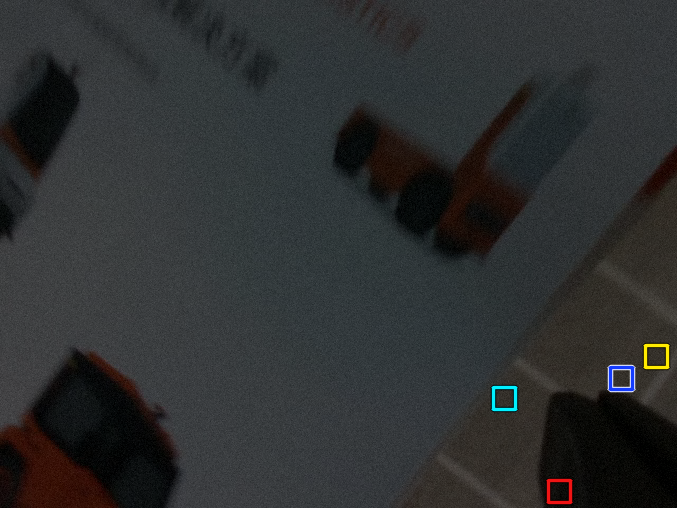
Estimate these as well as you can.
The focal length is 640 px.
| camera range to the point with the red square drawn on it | 4.3 inches. |
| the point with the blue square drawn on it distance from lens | 8.6 inches. |
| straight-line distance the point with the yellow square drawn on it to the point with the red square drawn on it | 5.2 inches. |
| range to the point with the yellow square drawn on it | 8.6 inches. |
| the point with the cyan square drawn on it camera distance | 8.7 inches. |
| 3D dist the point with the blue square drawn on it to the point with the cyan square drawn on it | 1.6 inches. |
